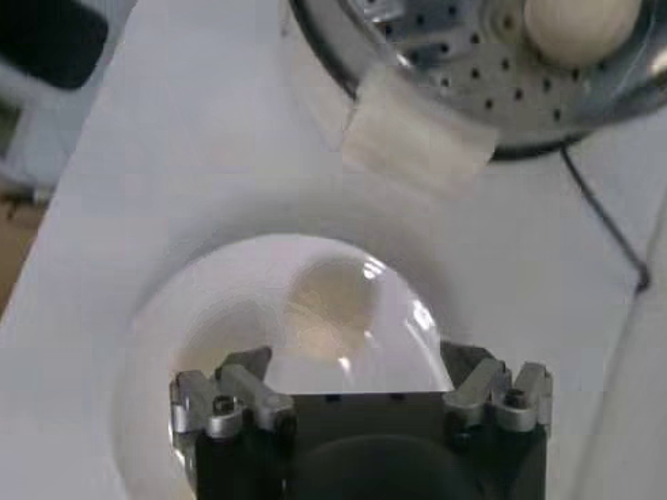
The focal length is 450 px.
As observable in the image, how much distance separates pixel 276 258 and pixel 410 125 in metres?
0.212

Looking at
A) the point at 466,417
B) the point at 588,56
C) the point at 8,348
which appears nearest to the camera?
the point at 466,417

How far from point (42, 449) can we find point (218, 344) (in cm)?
17.7

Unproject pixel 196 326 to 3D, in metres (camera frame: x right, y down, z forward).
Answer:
(-0.125, 0.070, 0.410)

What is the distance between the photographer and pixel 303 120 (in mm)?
445

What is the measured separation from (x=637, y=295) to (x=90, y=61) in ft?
3.235

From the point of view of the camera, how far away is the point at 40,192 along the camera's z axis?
0.912 meters

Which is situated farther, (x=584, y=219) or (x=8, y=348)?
(x=584, y=219)

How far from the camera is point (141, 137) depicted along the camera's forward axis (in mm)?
422

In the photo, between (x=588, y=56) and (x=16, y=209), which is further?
(x=16, y=209)

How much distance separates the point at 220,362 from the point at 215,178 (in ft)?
0.566

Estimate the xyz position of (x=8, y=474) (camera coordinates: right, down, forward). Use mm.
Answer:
(-284, 197, 392)

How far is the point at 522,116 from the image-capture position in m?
0.304

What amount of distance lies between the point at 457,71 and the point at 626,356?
0.387 m

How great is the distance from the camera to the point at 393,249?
0.454 metres

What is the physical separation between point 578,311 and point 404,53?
13.71 inches

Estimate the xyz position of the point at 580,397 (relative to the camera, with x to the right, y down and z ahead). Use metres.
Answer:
(0.271, 0.161, 0.476)

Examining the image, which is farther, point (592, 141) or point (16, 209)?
point (16, 209)

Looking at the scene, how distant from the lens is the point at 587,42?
11.35 inches

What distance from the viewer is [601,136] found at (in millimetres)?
496

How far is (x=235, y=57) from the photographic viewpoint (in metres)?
0.438

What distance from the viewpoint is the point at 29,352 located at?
39.9 cm

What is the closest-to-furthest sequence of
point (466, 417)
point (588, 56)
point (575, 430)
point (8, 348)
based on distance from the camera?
point (466, 417), point (588, 56), point (8, 348), point (575, 430)
